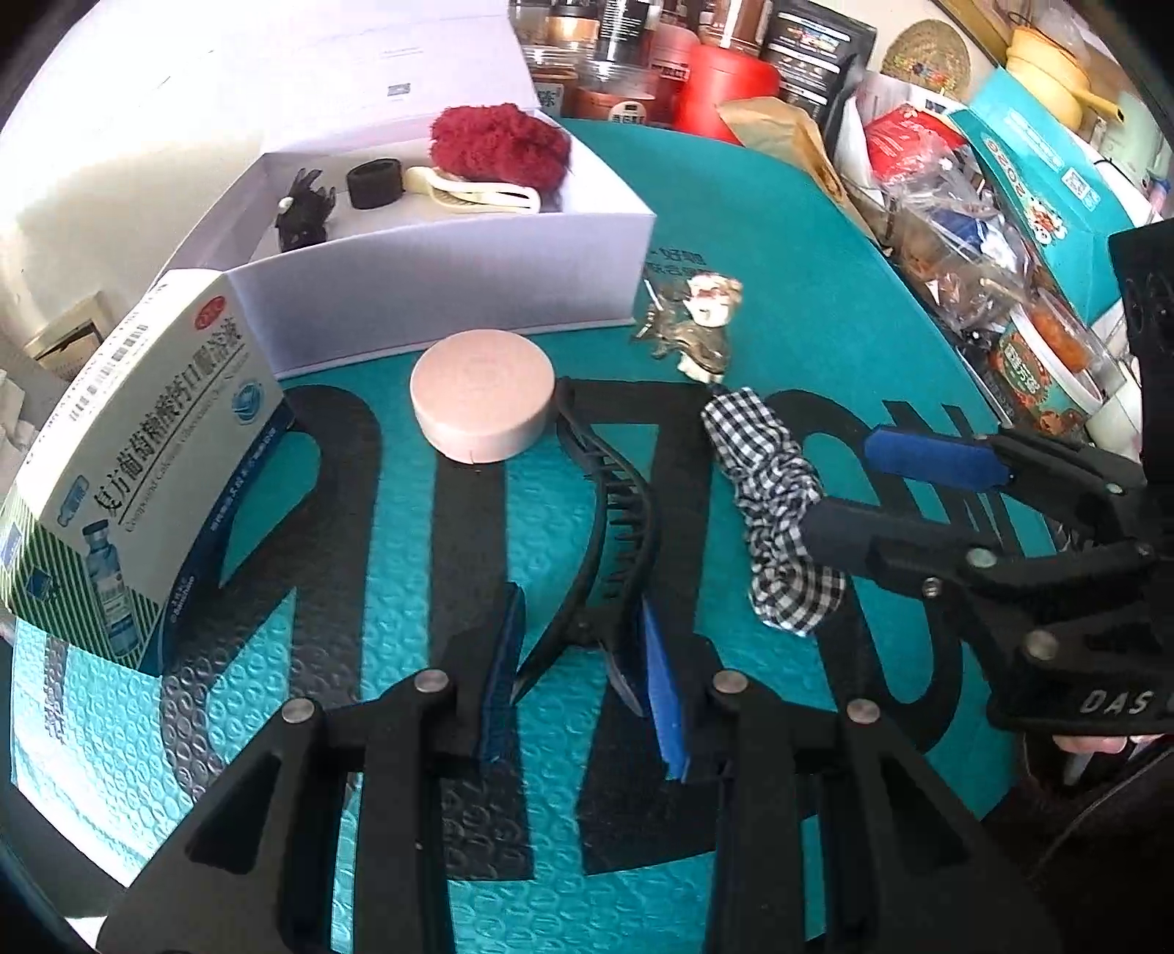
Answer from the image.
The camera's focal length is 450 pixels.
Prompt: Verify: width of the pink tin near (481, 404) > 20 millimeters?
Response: yes

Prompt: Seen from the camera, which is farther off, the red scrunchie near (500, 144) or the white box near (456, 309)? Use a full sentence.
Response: Between the red scrunchie near (500, 144) and the white box near (456, 309), the one lying at greater depth is the red scrunchie.

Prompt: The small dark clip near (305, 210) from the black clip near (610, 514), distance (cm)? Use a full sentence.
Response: Taking depth into account, the small dark clip near (305, 210) and the black clip near (610, 514) are 25.0 centimeters apart.

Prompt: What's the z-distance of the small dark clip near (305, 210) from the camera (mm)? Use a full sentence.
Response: Measured from the camera, the small dark clip near (305, 210) is 200 millimeters away.

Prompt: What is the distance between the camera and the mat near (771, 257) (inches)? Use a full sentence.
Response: From where the picture was taken, the mat near (771, 257) is about 11.2 inches away.

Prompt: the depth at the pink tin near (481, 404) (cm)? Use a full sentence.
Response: The range from the camera to the pink tin near (481, 404) is 14.5 centimeters.

